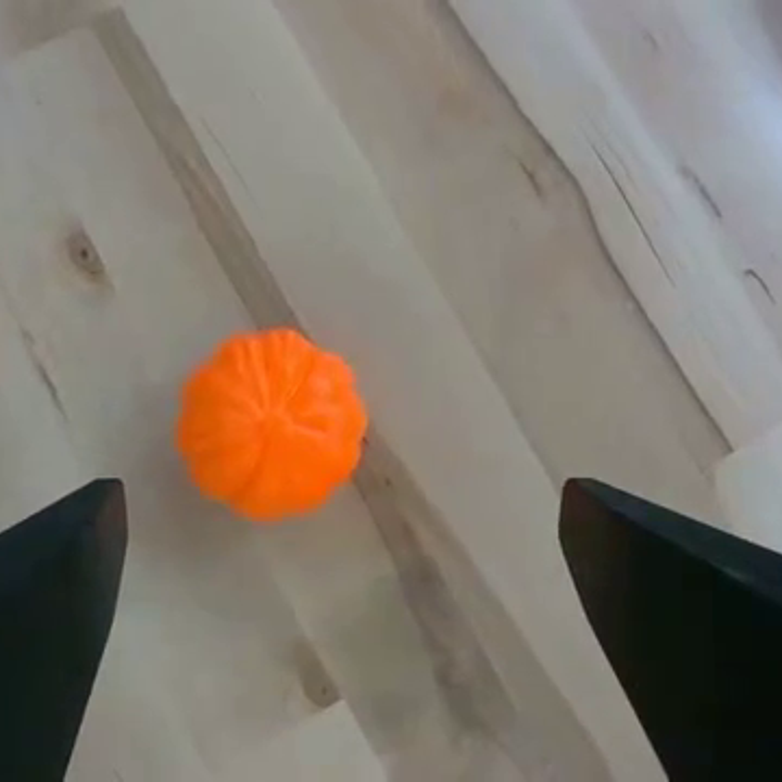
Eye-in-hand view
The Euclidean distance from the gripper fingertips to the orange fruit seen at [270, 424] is 7.2 cm.
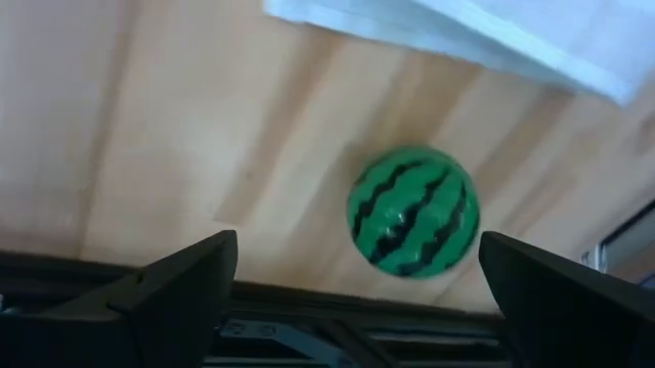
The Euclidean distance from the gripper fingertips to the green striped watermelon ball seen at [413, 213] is 4.5 cm.
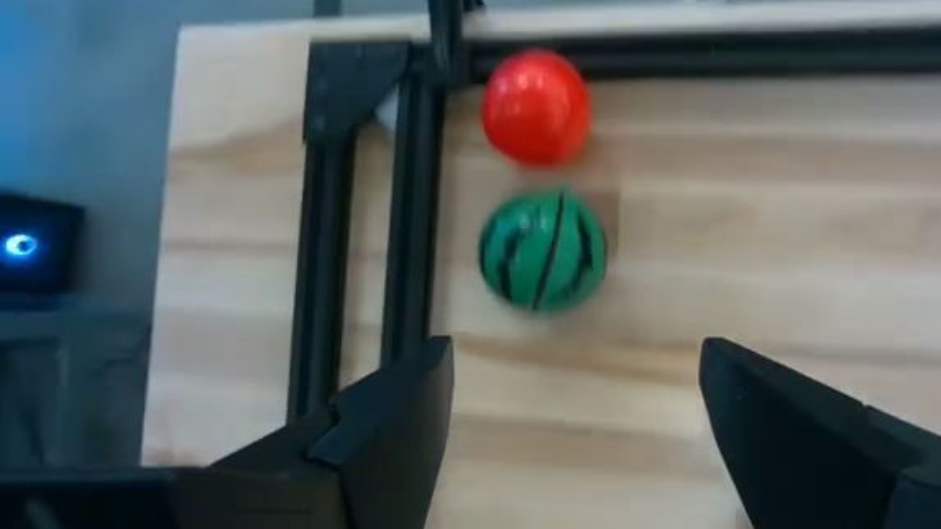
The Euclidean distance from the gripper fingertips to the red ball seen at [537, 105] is 17.2 cm.
